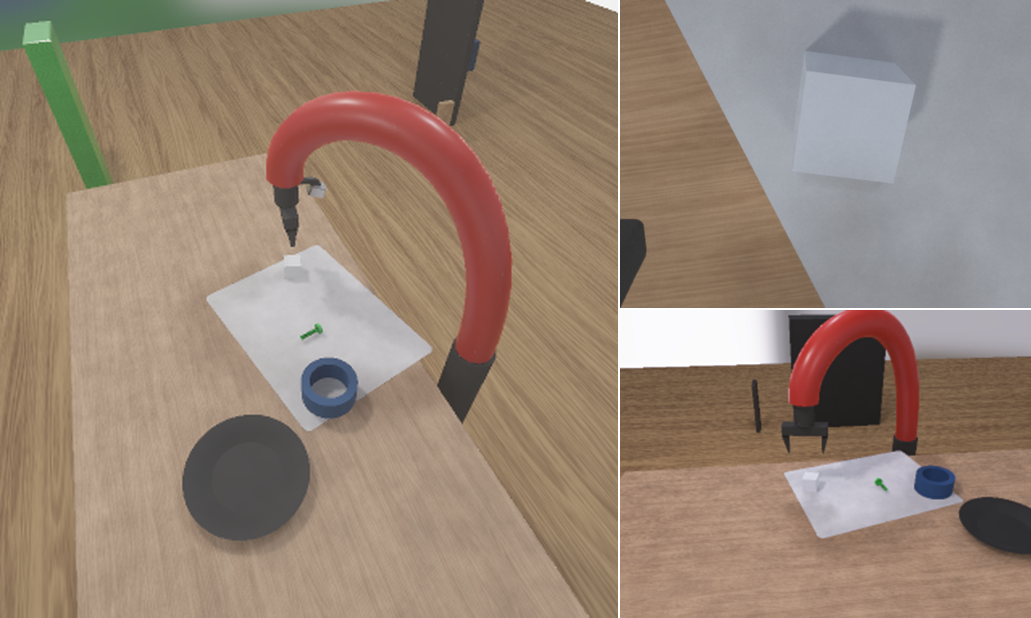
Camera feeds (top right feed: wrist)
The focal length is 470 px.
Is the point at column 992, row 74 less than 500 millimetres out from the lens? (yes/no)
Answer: Yes
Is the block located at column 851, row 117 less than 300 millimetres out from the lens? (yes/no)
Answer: Yes
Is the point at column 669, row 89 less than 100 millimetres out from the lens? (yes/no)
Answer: No
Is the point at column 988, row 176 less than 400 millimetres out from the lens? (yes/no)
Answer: Yes
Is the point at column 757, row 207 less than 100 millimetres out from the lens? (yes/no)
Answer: No
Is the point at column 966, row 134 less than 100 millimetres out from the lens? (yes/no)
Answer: No
